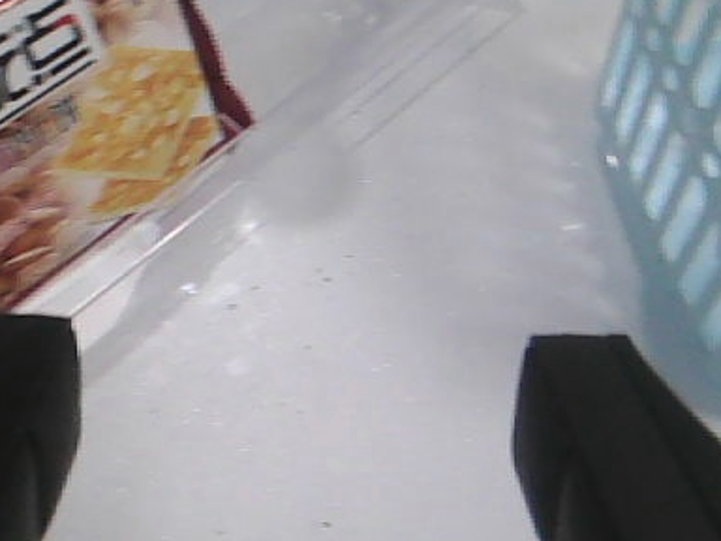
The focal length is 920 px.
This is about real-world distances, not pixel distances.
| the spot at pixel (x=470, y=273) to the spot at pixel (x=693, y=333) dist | 89 millimeters |
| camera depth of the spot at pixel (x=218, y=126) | 386 millimeters |
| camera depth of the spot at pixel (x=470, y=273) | 394 millimeters |
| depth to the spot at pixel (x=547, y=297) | 391 millimeters |
